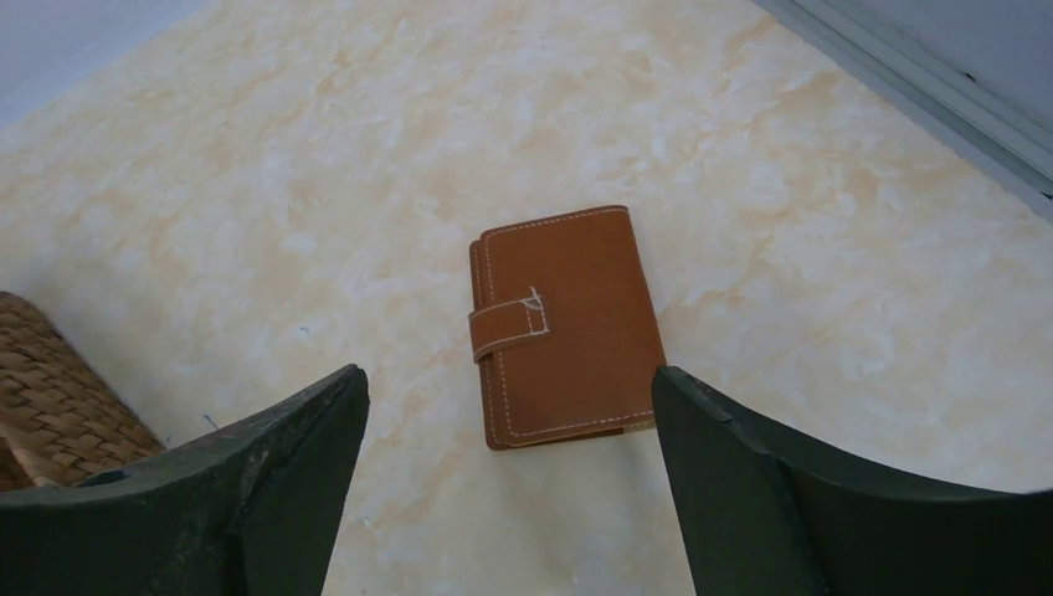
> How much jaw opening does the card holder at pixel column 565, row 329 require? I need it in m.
about 0.079 m
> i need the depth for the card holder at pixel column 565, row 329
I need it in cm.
about 22.8 cm
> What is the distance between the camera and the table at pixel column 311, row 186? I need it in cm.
about 33.0 cm
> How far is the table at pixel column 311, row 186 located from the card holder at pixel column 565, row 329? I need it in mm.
about 199 mm
